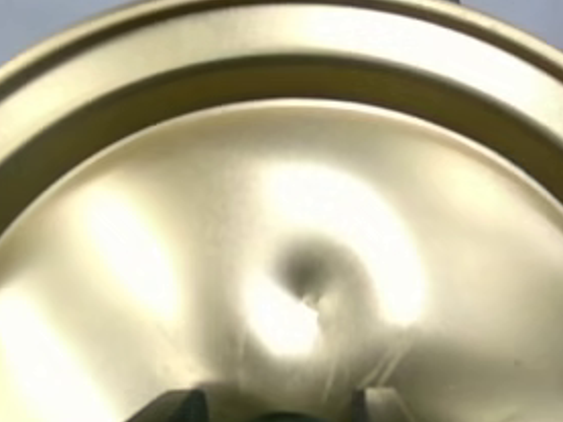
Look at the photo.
camera range to the lid seen at (311, 244) - 15.5 cm
depth reading for point (165, 262) - 15.7 cm
point (86, 195) z-depth - 16.0 cm
point (366, 143) depth value - 15.5 cm
point (440, 19) distance from viewpoint - 15.1 cm
point (175, 136) distance to camera - 16.0 cm
